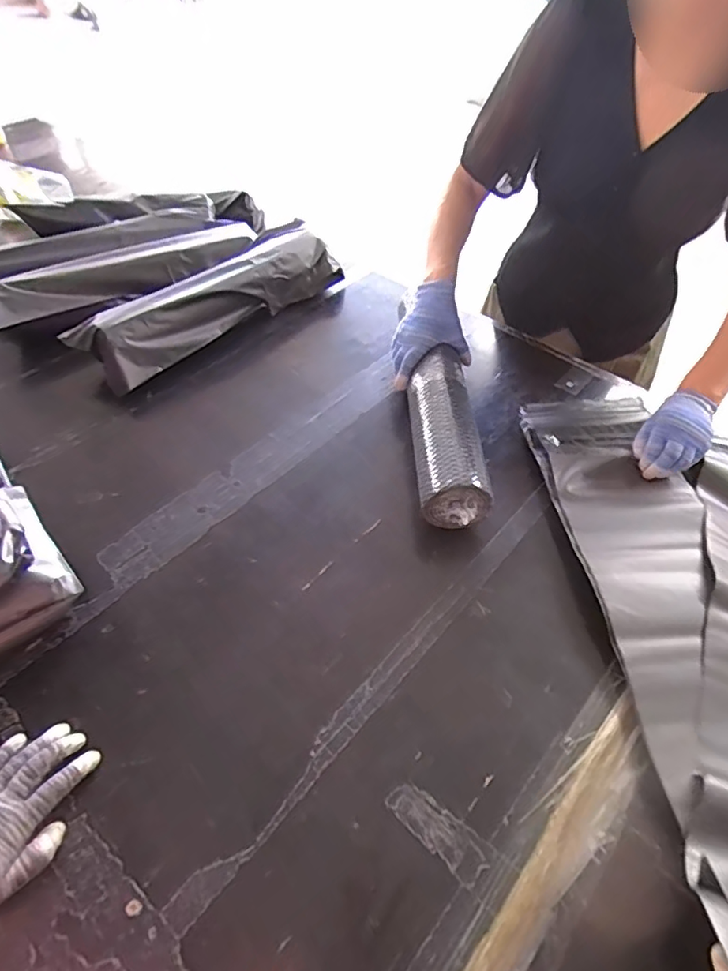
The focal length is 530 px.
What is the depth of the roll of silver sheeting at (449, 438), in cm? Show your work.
Edge pixels: (434, 349), (460, 529)
Actual span ≈ 27.1 cm
Span in pixels = √((460 − 434)² + (529 − 349)²) = 182 px
Distance from the camera = focal length × actual span ÷ span in pixels = 530 × 27.1 ÷ 182 = 78.9 cm
